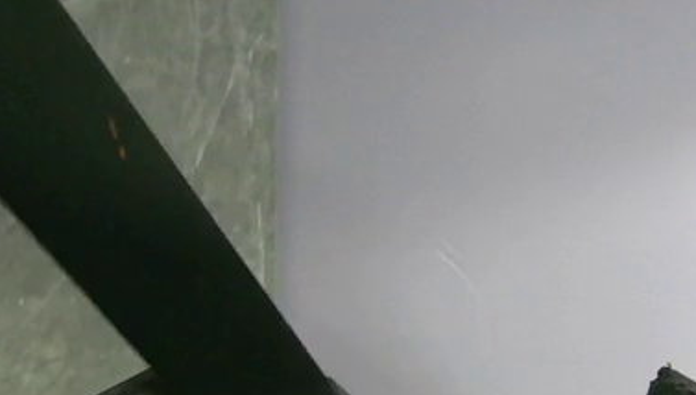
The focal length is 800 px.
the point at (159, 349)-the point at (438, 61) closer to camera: The point at (159, 349)
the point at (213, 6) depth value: 32.3 in
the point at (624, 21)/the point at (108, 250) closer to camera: The point at (108, 250)
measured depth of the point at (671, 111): 33.1 in
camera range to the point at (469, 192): 36.3 in
